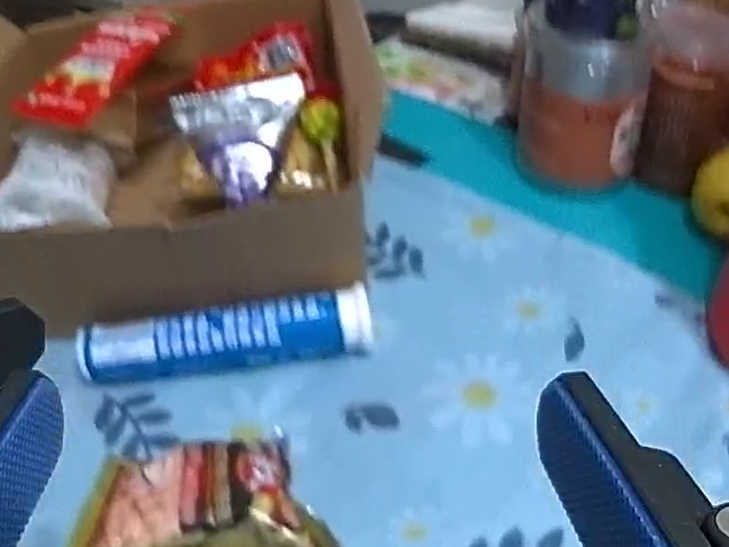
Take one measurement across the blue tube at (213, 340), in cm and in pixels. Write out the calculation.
Physical size ≈ 14.4 cm
Opposite edges: (79, 362), (370, 316)
Size in the image = sqrt((370 - 79)^2 + (362 - 316)^2) = 295 px
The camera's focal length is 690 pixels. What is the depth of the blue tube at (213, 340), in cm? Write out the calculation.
Distance from the camera = focal length * physical size / size in the image = 690 * 14.4 / 295 = 33.7 cm
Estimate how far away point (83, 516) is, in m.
0.24
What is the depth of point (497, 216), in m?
0.41
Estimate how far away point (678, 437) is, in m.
0.27
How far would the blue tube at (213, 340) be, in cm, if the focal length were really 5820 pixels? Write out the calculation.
Distance from the camera = focal length * physical size / size in the image = 5820 * 14.4 / 295 = 284.1 cm
